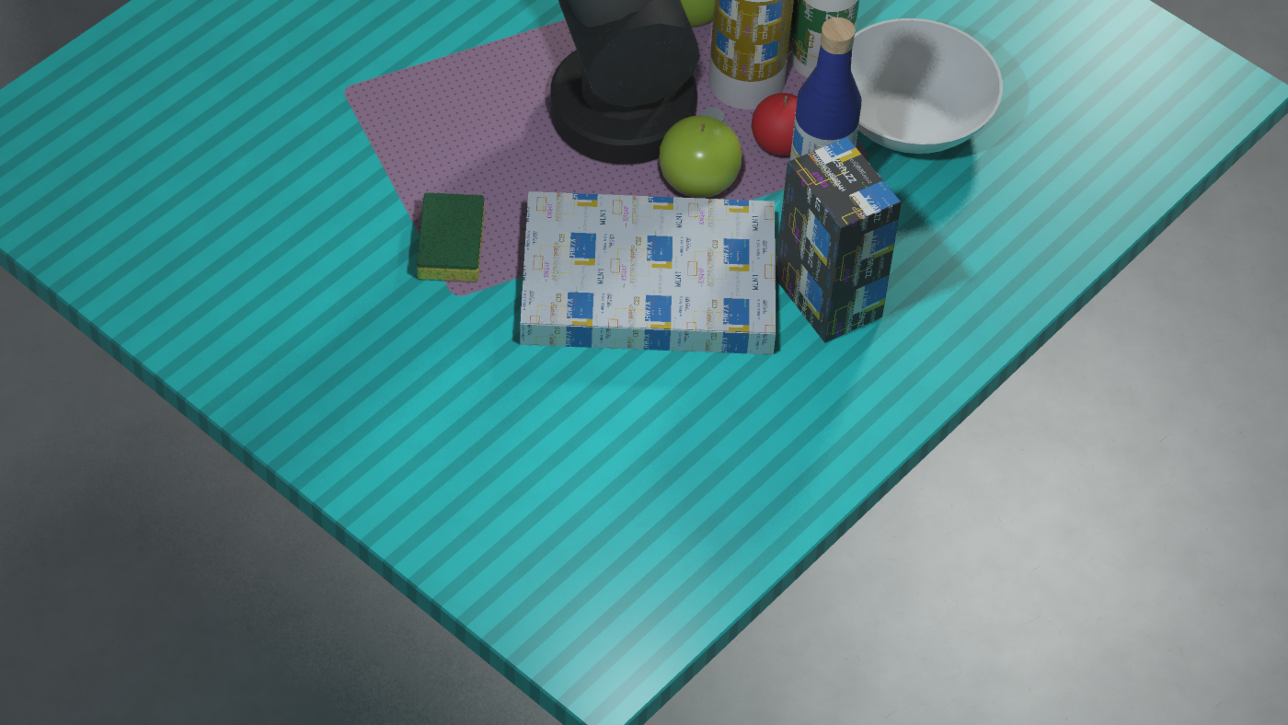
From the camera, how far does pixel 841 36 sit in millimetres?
2547

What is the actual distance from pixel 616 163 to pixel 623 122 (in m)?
0.040

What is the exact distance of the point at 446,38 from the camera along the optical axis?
2847 millimetres

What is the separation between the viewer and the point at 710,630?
7.975 ft

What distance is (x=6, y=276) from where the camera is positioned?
3.754m

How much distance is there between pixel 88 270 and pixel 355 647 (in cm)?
90.4

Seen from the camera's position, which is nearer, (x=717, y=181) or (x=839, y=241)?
(x=839, y=241)

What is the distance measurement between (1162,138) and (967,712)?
0.888 metres

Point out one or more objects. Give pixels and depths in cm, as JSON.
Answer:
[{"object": "sponge", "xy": [451, 236], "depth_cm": 265.6}, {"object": "bowl", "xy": [923, 85], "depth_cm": 282.3}]

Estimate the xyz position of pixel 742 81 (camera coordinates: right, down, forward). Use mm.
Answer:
(97, -275, 2771)

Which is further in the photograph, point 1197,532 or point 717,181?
point 1197,532

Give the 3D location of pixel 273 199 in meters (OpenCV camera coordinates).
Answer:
(-0.355, -0.156, 2.709)

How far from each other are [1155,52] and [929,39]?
0.240 metres

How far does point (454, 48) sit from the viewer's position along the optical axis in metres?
2.839

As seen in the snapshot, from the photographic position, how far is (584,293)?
2.612m

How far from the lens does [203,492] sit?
355.4 cm

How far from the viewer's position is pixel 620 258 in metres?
2.638
